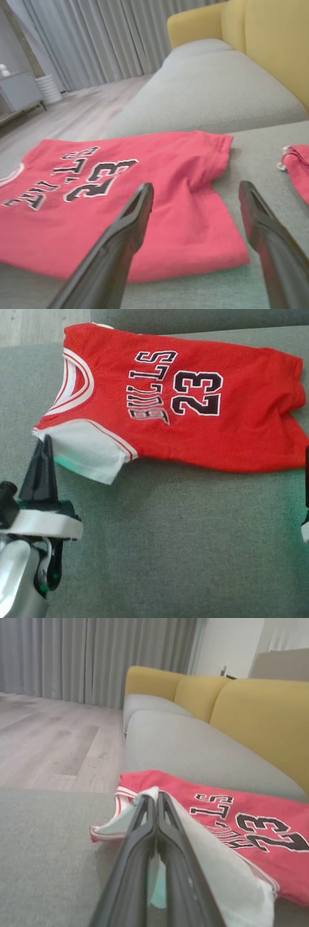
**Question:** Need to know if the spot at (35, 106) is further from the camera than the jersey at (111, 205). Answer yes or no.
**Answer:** Yes.

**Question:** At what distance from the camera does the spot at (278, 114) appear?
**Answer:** 45.8 cm.

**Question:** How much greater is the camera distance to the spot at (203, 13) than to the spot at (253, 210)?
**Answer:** 221.6 cm.

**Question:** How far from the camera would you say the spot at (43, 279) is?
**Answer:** 19.2 cm.

